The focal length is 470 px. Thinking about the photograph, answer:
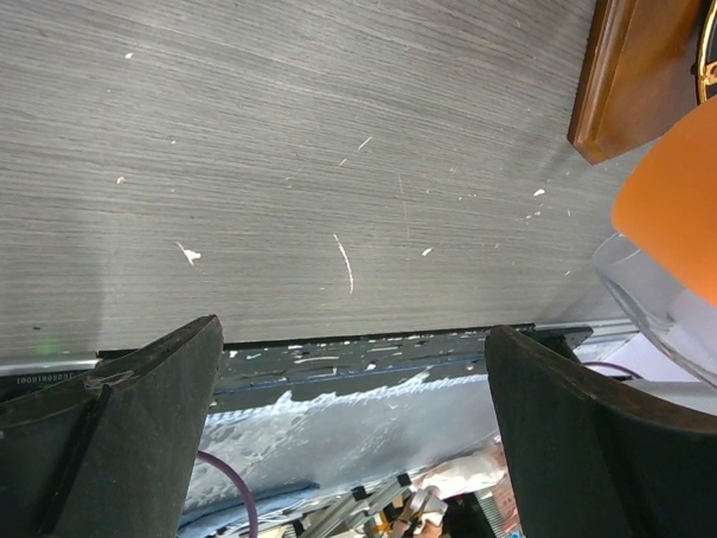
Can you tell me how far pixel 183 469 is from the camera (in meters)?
0.117

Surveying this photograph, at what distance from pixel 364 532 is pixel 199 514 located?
62.5cm

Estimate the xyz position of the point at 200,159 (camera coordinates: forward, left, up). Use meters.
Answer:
(0.244, 0.083, 0.058)

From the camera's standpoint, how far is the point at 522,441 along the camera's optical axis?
115 millimetres

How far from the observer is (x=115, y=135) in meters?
0.218

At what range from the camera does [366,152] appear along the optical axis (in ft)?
0.933

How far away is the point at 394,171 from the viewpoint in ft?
1.003

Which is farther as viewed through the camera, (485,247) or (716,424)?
(485,247)

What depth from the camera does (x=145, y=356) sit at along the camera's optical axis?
10.5cm

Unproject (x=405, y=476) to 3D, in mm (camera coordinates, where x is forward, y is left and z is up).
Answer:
(974, -100, -439)

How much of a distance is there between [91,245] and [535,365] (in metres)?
0.246

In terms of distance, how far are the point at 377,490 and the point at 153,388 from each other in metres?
0.985

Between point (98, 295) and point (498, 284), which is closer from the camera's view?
point (98, 295)

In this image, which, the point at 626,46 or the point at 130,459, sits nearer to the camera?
the point at 130,459

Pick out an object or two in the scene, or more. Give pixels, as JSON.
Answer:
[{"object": "orange glass", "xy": [691, 211]}]

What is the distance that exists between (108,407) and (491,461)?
112.3 cm

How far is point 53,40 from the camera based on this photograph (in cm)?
18.1

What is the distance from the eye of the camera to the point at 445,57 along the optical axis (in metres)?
0.255
